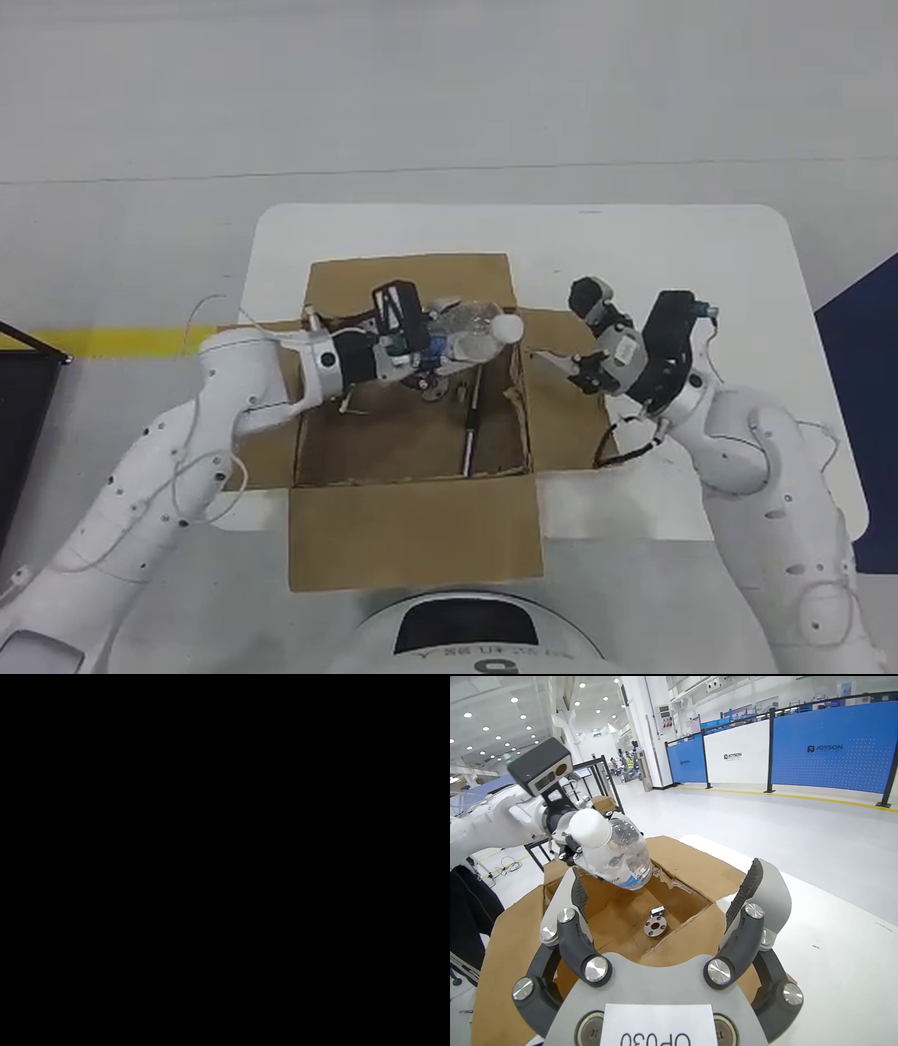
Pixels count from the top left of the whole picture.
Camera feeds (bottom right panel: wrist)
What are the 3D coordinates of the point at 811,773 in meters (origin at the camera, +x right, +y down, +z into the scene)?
(1.987, -1.126, 1.988)

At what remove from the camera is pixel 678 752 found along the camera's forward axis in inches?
145.97

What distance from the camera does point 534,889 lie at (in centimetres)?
39.0

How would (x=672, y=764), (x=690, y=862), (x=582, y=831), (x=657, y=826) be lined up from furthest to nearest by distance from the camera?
(x=672, y=764) > (x=657, y=826) > (x=690, y=862) > (x=582, y=831)

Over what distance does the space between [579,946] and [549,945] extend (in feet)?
0.07

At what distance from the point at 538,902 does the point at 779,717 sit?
3.15m

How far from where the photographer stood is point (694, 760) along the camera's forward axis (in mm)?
3486

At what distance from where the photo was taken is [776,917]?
0.244 ft

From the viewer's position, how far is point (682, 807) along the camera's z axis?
9.499 feet

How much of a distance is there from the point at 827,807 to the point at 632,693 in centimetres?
393.4

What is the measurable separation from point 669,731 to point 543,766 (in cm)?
455.5

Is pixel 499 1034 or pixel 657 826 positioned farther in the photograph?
pixel 657 826

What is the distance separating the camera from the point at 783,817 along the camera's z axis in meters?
1.84

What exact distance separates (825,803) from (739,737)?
5.325 ft

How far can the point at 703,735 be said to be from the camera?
304.3 centimetres

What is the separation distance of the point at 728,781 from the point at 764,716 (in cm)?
110.2

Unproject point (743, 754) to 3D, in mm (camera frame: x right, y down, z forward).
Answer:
(1368, -1751, 2643)

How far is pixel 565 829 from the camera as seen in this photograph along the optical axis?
243 mm

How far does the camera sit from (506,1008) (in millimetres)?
194

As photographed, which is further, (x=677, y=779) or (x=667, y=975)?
(x=677, y=779)

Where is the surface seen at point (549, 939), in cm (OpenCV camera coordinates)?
(-5.6, 4.0, 8.5)

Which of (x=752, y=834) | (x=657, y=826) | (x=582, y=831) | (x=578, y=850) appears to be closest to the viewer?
(x=582, y=831)

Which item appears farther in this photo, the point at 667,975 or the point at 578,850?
the point at 578,850
